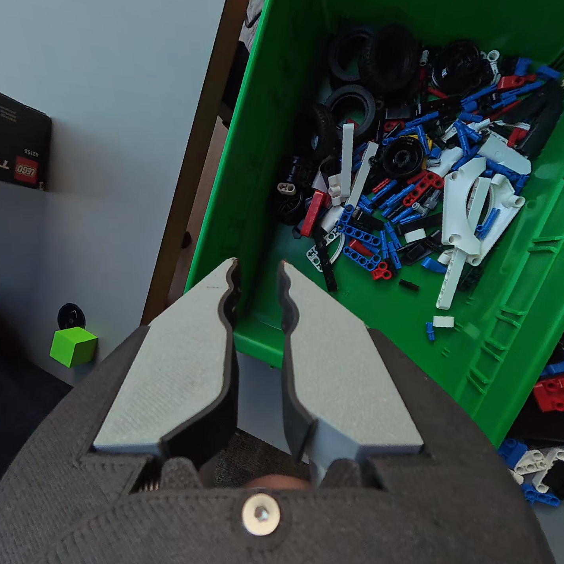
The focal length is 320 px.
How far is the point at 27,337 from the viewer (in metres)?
0.311

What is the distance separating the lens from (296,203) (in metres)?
0.283

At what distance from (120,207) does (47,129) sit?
4.16 inches

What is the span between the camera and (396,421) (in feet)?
0.227

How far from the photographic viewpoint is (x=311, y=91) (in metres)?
0.288

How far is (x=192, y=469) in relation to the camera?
0.056 metres

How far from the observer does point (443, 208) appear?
26.3 centimetres

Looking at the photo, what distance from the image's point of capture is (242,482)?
1101 millimetres

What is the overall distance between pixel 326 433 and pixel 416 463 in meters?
0.018

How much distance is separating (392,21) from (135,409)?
0.310 meters

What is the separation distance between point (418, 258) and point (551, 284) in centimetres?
9.5

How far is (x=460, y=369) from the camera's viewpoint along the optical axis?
0.796 ft

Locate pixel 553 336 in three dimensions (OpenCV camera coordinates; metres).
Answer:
(0.138, 0.029, 0.173)

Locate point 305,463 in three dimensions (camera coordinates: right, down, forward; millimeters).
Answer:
(71, 583, 997)

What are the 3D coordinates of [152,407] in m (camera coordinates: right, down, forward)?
(-0.029, 0.028, 0.068)

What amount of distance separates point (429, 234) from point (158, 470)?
0.269 meters

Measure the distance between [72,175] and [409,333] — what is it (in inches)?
13.27

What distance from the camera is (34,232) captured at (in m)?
0.301
